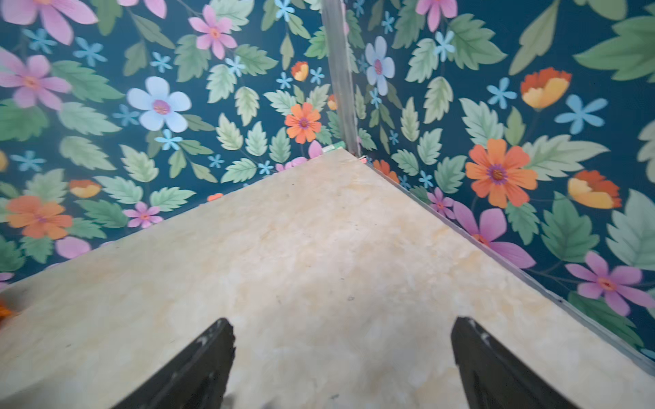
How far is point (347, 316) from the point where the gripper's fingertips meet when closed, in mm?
178

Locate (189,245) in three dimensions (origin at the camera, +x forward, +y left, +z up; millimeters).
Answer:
(398, 255, -74)

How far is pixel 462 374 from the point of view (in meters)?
0.087

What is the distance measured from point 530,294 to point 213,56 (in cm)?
56.8

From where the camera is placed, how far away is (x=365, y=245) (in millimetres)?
332

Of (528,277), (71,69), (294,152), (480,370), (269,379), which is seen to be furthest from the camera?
(294,152)

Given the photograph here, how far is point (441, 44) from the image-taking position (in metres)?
0.296

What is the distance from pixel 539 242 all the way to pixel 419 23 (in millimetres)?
304

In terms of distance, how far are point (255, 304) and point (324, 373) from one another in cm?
11.7

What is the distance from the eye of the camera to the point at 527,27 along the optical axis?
213 mm

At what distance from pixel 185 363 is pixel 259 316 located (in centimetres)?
21.6

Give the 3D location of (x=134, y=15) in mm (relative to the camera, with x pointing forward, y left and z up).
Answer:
(350, 308, 263)

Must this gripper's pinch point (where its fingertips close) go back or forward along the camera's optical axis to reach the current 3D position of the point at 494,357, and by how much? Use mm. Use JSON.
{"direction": "back", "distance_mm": 27}

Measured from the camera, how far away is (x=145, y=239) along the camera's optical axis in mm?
436

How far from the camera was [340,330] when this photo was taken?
0.247 meters

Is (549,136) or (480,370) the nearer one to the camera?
(480,370)

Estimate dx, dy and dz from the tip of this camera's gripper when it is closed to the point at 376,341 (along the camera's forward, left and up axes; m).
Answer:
(0.138, -0.040, -0.083)

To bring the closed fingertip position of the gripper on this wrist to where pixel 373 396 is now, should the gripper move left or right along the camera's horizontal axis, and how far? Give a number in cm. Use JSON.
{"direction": "right", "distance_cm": 3.2}

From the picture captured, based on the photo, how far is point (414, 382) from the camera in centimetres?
20.3

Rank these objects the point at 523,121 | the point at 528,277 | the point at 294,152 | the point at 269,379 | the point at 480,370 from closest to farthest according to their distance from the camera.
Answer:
the point at 480,370
the point at 269,379
the point at 523,121
the point at 528,277
the point at 294,152

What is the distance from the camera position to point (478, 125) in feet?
0.958

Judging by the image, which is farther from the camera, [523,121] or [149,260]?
[149,260]

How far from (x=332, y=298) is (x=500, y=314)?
6.98 inches

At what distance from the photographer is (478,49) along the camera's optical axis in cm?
25.9

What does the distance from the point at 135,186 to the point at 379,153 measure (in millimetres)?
496

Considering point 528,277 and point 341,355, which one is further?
point 528,277

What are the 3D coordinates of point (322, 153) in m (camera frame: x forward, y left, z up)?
(0.592, 0.034, 0.112)
